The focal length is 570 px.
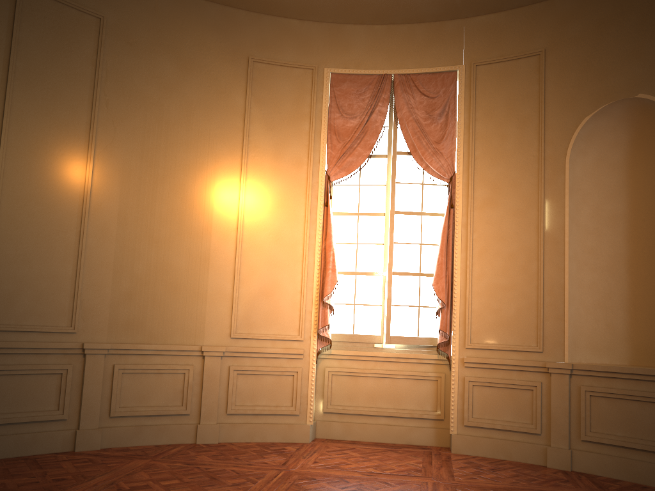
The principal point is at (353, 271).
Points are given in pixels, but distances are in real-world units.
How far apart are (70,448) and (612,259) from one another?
4938 millimetres

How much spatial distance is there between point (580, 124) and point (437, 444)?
3254mm

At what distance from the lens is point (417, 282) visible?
5693 millimetres

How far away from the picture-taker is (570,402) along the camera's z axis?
483 centimetres

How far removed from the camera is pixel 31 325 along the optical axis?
4534 millimetres

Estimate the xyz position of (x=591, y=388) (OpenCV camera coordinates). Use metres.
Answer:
(1.98, 0.97, 4.71)

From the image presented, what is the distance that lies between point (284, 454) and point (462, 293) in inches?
86.3

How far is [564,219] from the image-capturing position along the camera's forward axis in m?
5.03

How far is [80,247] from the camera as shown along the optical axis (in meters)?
4.81

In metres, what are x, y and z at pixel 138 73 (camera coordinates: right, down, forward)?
(-1.98, -1.82, 5.21)

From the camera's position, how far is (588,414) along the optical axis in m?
4.72

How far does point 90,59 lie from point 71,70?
0.68 ft

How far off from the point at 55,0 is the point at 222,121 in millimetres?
1665

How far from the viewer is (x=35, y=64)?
15.2ft

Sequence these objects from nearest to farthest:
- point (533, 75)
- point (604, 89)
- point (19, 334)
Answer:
point (19, 334), point (604, 89), point (533, 75)

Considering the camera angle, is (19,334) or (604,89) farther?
(604,89)

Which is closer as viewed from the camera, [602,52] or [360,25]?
[602,52]

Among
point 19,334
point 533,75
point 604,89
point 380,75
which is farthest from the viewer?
point 380,75

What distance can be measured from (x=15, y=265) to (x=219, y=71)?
8.52 ft

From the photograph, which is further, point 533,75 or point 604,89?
point 533,75

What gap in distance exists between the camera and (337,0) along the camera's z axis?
18.1 feet

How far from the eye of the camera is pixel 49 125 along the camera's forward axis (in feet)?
15.4

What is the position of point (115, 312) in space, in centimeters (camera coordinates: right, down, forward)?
(-209, 36, 497)
